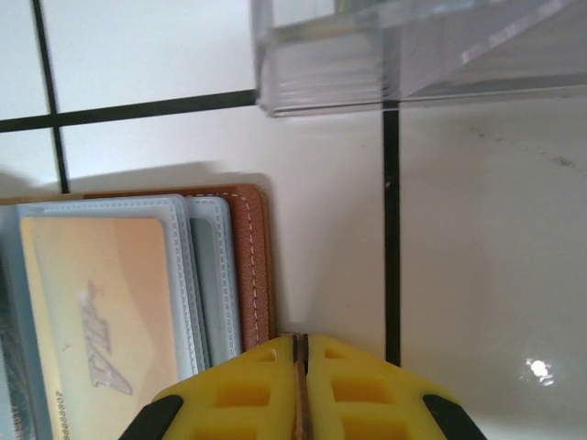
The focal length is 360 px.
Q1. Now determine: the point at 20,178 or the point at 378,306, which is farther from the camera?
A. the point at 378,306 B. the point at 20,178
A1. B. the point at 20,178

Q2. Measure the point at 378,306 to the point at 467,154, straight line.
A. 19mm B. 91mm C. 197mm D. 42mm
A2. D. 42mm

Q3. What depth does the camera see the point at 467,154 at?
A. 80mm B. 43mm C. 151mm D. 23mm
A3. A. 80mm

